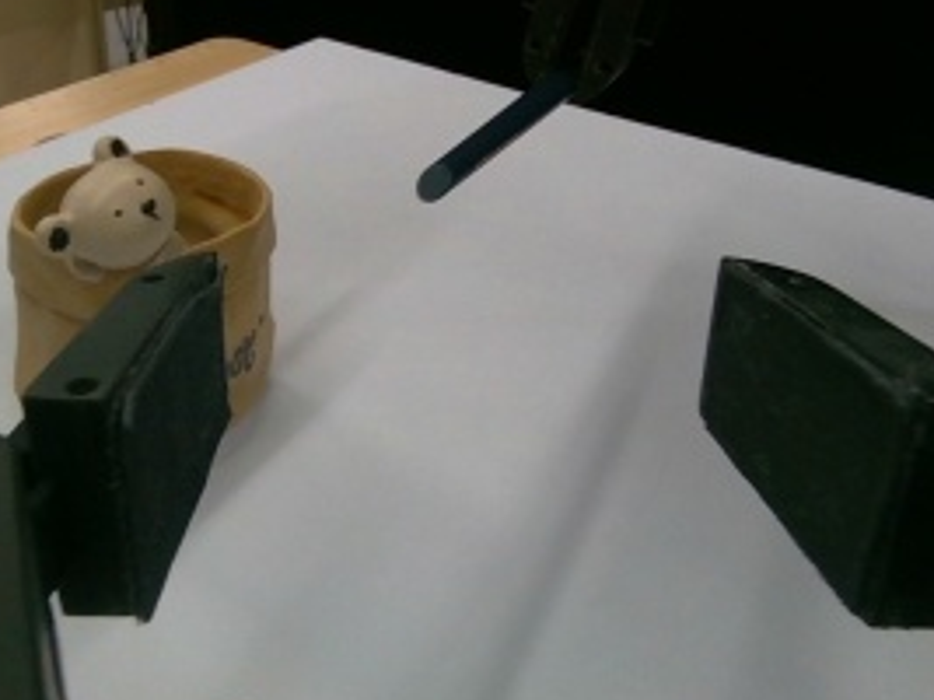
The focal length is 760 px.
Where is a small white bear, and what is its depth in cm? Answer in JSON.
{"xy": [110, 229], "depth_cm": 18.1}
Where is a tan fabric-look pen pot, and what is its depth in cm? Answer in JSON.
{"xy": [225, 197], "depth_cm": 25.8}
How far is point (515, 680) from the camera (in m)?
0.20
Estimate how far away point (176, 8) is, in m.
1.52
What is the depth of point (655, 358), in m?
0.32
